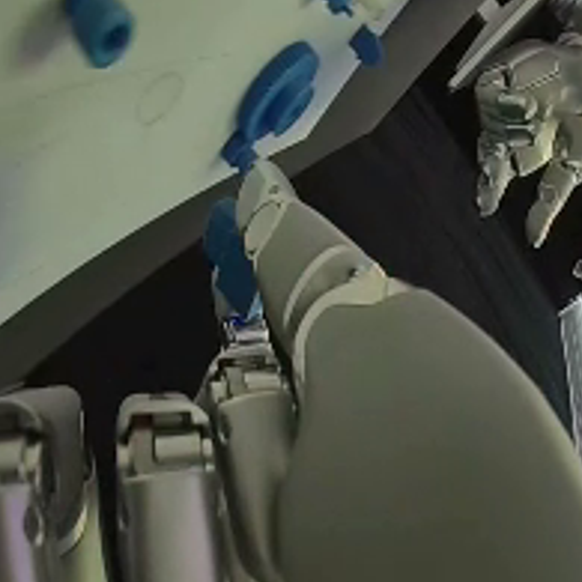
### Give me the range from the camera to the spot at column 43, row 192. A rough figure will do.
0.14 m or so.

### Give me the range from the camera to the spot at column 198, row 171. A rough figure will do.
0.26 m or so.

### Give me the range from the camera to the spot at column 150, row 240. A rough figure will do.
0.29 m or so.

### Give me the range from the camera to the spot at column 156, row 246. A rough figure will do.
0.31 m or so.

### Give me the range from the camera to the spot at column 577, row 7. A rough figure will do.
1.24 m or so.

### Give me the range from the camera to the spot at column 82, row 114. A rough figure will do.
0.13 m or so.

